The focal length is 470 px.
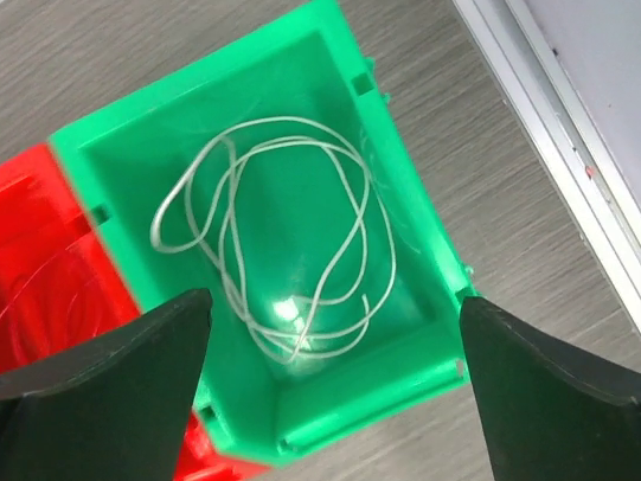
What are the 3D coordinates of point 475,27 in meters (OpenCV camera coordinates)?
(0.082, -0.113, 0.243)

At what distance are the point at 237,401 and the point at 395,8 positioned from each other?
0.687 feet

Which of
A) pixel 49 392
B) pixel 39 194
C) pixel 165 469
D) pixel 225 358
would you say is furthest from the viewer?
pixel 225 358

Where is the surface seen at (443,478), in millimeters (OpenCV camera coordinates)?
(72, 140, 265)

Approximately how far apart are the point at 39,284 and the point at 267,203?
13.6 centimetres

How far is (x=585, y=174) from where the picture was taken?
0.267 m

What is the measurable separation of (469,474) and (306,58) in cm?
24.2

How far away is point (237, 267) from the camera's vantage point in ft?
0.841

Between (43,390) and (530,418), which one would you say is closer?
(43,390)

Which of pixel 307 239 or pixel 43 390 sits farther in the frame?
pixel 307 239

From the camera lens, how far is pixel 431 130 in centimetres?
24.7

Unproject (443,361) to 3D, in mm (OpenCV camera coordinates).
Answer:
(58, 57, 213)

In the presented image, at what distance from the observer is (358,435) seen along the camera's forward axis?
26.5cm

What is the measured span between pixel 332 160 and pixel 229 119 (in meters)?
0.057

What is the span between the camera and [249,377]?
0.230 m

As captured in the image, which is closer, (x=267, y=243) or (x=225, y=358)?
(x=225, y=358)

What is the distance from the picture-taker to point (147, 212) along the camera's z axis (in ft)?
0.671

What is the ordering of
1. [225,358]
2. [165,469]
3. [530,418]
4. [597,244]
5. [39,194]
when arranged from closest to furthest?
[530,418] → [165,469] → [39,194] → [225,358] → [597,244]

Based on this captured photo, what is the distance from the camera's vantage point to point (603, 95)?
250 millimetres

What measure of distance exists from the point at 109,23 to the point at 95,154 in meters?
0.110

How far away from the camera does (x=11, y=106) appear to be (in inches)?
10.27

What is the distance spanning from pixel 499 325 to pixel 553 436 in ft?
0.110

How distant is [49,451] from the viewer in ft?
0.229
